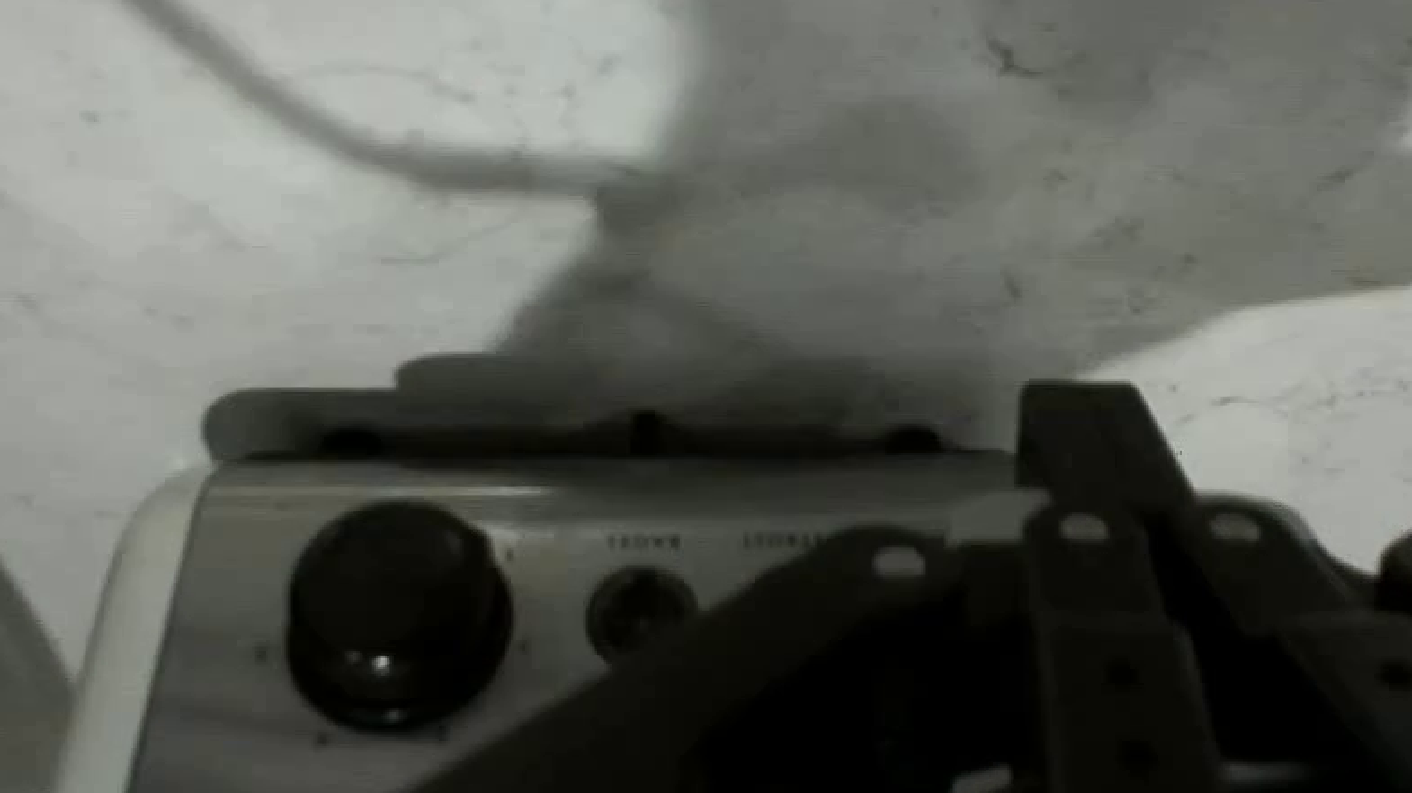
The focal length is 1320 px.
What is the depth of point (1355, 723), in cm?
9.2
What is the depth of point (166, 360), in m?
0.206
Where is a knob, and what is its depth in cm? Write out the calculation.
Pixel: (398, 612)
Endpoints: (398, 502), (398, 730)
Size in the image = 730 - 502 = 228 px
Real size ≈ 2.9 cm
Depth = focal length × real size / size in the image = 1320 × 2.9 / 228 = 16.8 cm
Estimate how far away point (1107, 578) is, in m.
0.118
